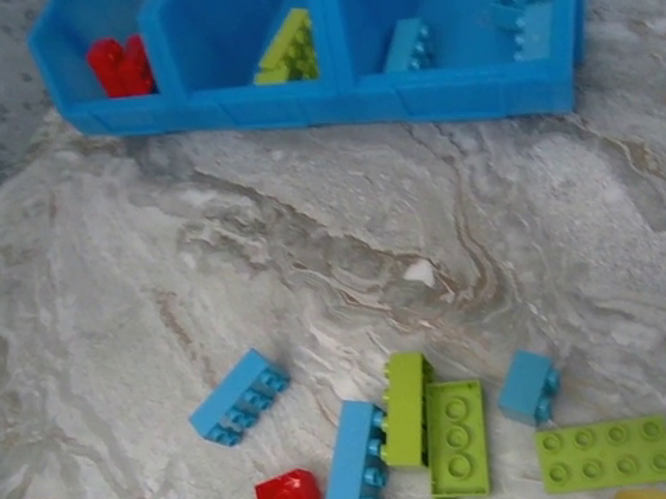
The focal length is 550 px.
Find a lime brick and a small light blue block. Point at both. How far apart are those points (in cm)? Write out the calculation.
Lime brick: pixel (621, 453), depth ≈ 27.3 cm
Small light blue block: pixel (529, 392), depth ≈ 28.1 cm
Difference across the image ≈ 5.3 cm
Depth difference = 28.1 - 27.3 = 0.8 cm
Total distance = √(difference across the image² + depth difference²) = √(5.3² + 0.8²) = 5.4 cm
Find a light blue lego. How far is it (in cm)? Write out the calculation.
Pixel: (234, 406)
Opposite edges: (206, 438), (272, 364)
Size in the image = √((272 - 206)² + (438 - 364)²) = 99 px
Real size ≈ 6.4 cm
Depth = focal length · real size / size in the image = 550 · 6.4 / 99 = 35.6 cm
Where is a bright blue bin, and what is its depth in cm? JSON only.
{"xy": [209, 28], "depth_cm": 46.0}
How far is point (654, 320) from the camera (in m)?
0.30
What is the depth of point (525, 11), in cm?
37.3
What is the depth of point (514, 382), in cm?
28.6
